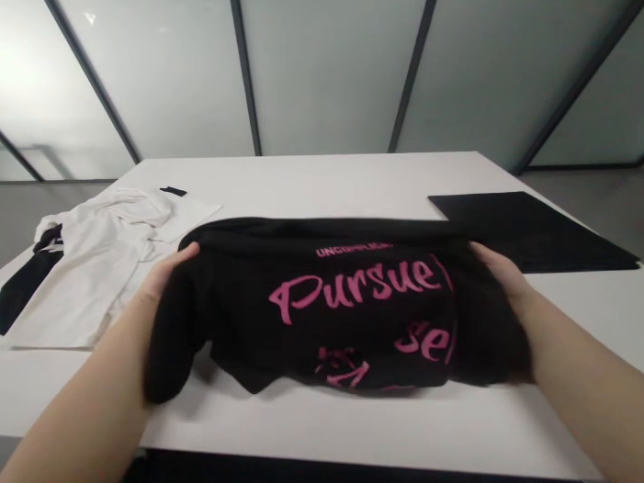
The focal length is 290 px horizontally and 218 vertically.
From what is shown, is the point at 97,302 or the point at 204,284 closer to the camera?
the point at 204,284

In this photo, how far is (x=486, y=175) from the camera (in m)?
0.91

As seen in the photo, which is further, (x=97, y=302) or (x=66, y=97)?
(x=66, y=97)

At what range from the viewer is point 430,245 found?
0.40 meters

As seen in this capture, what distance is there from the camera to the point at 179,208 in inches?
27.76

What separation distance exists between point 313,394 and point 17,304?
0.50 metres

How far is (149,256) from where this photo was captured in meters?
0.55

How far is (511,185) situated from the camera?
847 mm

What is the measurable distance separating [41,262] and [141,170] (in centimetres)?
54.4

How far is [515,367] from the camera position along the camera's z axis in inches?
15.78

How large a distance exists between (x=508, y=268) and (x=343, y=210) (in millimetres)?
370

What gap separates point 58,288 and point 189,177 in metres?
0.55

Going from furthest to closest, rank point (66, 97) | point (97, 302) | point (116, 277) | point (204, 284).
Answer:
point (66, 97) → point (116, 277) → point (97, 302) → point (204, 284)

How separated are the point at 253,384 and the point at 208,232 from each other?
249mm

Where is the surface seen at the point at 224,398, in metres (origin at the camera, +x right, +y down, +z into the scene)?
(-0.122, 0.257, 0.356)

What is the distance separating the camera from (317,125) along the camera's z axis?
1.90 m

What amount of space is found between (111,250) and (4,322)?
8.29 inches

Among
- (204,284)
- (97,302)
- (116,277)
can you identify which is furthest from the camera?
(116,277)

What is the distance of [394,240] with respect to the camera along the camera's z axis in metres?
0.39

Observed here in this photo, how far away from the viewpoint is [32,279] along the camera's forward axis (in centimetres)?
45.4

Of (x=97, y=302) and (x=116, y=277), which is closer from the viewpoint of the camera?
(x=97, y=302)

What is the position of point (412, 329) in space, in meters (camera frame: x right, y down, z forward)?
(0.105, 0.138, 0.374)

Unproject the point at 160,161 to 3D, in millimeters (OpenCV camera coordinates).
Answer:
(-573, -376, 921)
